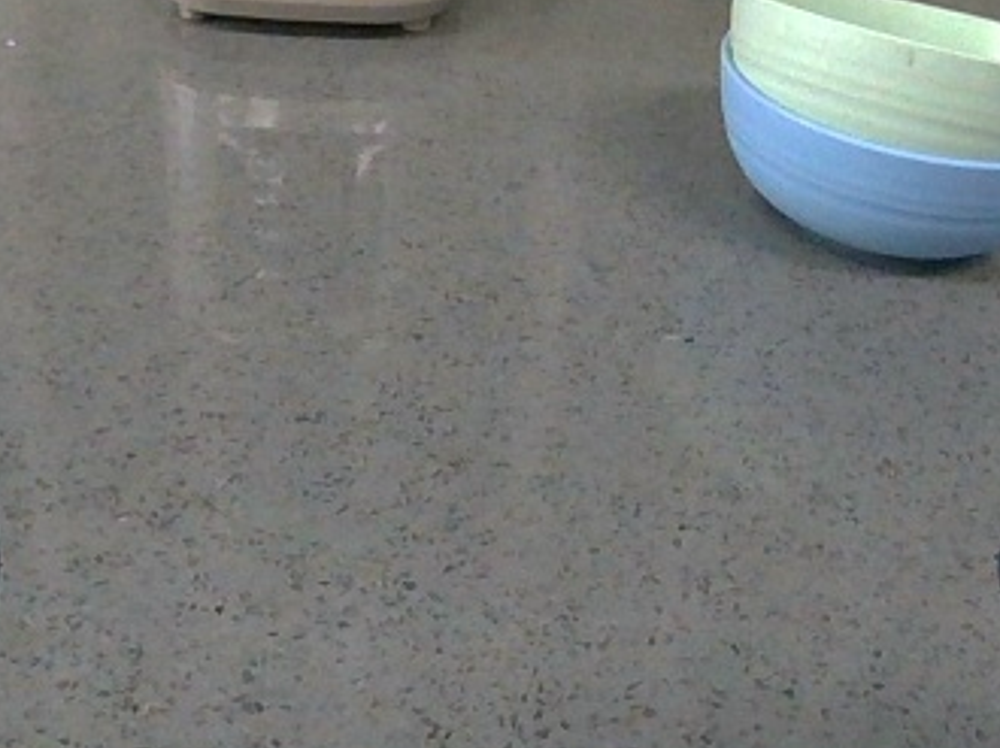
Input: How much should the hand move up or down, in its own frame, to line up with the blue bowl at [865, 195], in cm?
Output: 10.0 cm down
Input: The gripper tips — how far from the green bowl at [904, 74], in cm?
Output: Around 30.8 cm
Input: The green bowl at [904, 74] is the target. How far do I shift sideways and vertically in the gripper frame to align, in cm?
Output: 14.9 cm to the right / 5.9 cm down
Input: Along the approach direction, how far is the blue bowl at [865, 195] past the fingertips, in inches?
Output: Around 10.4 in
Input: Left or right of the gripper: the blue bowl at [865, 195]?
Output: Right
